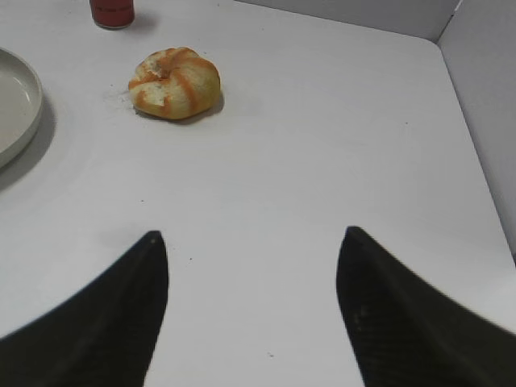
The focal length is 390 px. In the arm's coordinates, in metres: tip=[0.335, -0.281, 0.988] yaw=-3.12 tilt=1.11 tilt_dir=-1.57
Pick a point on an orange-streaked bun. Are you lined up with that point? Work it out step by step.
Orange-streaked bun: pixel (174, 83)
Spot straight below the gripper: below the picture
Offset right in the picture ≈ -0.073 m
Offset up in the picture ≈ 0.290 m
Picture right, in the arm's axes = (cos(yaw), sin(yaw)) = (cos(-3.12), sin(-3.12)) = (-1.000, -0.022)
Picture up, in the arm's axes = (-sin(yaw), cos(yaw)) = (0.022, -1.000)
Move = offset right * picture right + offset up * picture up = -0.073 * (-1.000, -0.022) + 0.290 * (0.022, -1.000) = (0.079, -0.288) m
New position = tip + move = (0.335, -0.281) + (0.079, -0.288) = (0.414, -0.569) m
Distance to move = sqrt(0.079^2 + (-0.288)^2) = 0.299 m
Lined up (within 0.02 m)? 0.299 >= 0.02, so no
